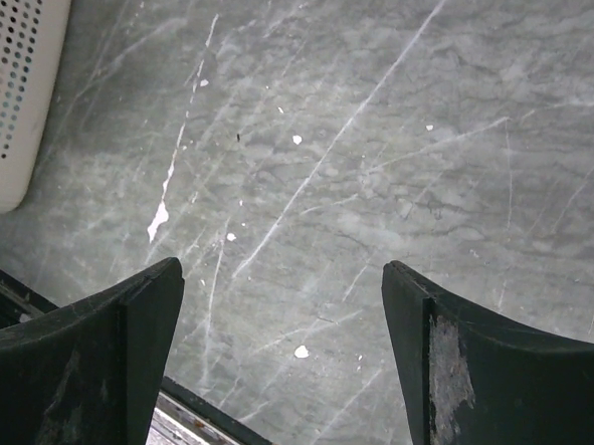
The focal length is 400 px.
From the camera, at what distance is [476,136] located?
0.250 meters

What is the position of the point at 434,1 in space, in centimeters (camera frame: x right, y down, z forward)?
(9.5, -15.2, 26.9)

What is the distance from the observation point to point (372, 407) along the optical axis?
0.866ft

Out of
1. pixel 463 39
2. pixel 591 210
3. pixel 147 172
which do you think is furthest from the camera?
pixel 147 172

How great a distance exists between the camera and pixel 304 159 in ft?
0.989

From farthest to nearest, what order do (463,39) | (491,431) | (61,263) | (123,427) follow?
(61,263)
(463,39)
(123,427)
(491,431)

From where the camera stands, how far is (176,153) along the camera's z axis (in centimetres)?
35.7

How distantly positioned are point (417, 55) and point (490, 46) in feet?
0.151

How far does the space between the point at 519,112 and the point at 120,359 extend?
252 mm

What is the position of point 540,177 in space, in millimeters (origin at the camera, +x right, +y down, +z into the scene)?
(145, -27, 233)

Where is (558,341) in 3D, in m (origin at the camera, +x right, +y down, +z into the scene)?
(0.049, 0.022, 0.073)

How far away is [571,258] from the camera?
0.223 meters

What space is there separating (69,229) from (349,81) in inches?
12.69

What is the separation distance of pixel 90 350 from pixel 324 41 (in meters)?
0.283

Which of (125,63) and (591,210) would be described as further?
(125,63)

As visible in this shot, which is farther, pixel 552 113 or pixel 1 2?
pixel 1 2

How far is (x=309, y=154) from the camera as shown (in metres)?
0.300

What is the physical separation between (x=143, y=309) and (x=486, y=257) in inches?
8.14

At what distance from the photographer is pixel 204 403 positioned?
32.5 cm

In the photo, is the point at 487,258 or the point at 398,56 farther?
the point at 398,56

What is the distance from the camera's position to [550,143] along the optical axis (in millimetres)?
232

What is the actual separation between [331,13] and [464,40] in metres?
0.104

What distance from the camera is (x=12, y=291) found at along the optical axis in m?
0.450
